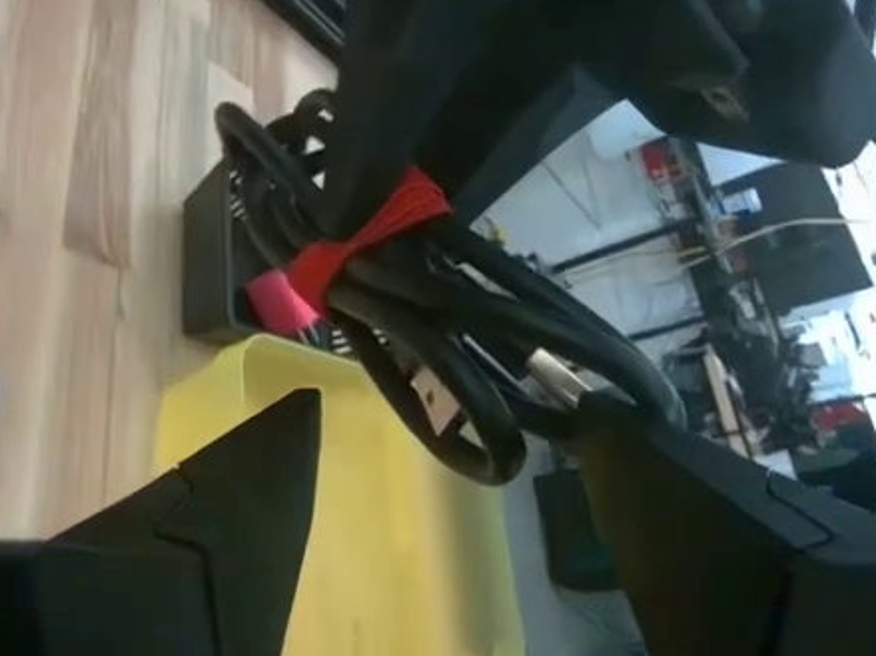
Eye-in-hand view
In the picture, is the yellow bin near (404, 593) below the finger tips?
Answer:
yes
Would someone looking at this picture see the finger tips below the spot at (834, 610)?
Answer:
no
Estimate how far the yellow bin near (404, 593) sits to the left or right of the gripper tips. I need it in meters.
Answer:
0.002 m left
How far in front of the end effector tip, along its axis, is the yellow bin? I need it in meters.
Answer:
0.254 m
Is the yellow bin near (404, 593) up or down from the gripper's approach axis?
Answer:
down
